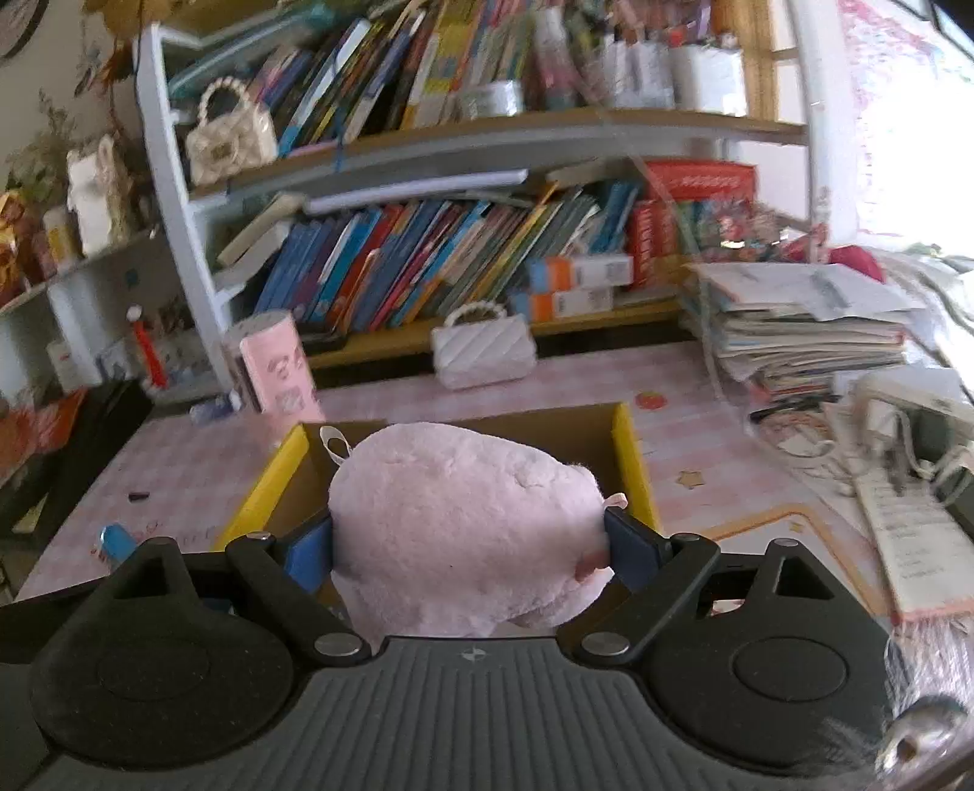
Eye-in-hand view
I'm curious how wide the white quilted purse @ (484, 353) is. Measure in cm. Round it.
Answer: 13cm wide.
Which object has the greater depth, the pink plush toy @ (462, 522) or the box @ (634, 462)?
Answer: It would be the box.
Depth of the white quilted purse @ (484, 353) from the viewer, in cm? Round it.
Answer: Looks like 56cm.
